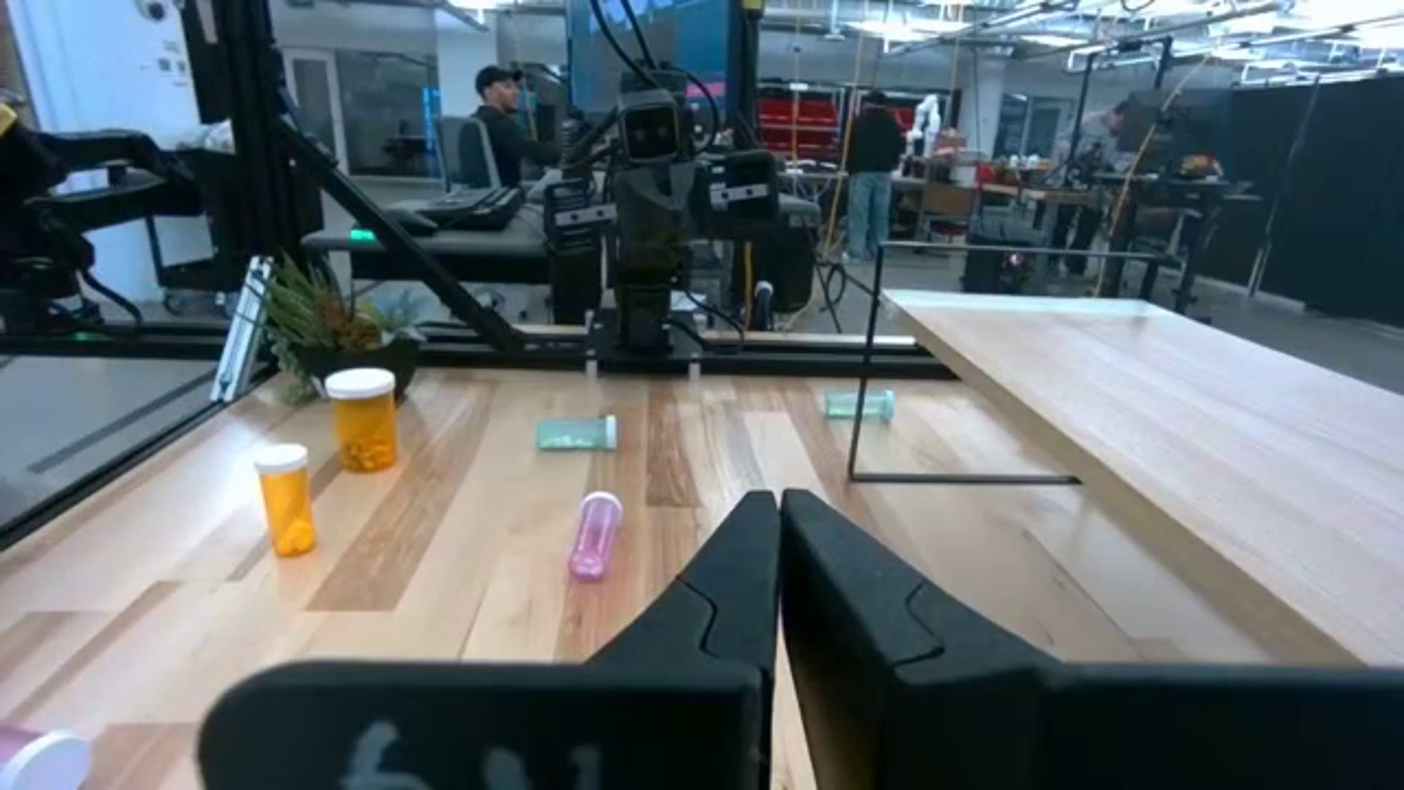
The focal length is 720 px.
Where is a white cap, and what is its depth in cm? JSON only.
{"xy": [354, 385], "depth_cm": 49.4}
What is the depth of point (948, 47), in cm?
398.7
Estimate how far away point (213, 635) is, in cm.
34.6
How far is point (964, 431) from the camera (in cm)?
65.0
